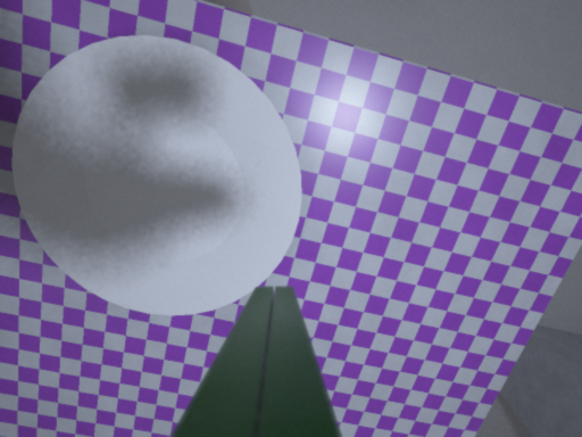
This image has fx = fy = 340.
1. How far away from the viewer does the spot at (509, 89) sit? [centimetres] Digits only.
115.5
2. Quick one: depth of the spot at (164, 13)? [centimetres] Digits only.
26.3
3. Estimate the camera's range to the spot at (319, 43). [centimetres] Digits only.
27.2
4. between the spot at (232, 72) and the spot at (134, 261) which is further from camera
spot at (134, 261)
